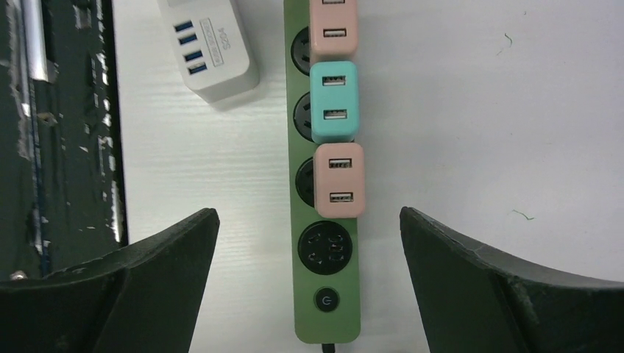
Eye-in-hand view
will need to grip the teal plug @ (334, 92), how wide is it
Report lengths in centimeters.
2.5 centimeters
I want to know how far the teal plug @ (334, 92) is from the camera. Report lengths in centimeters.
16.8 centimeters
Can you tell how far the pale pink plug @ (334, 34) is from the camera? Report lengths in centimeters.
17.1 centimeters
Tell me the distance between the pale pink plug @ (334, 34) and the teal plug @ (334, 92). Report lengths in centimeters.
3.2 centimeters
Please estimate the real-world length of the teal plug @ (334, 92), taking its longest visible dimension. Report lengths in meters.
0.042 meters
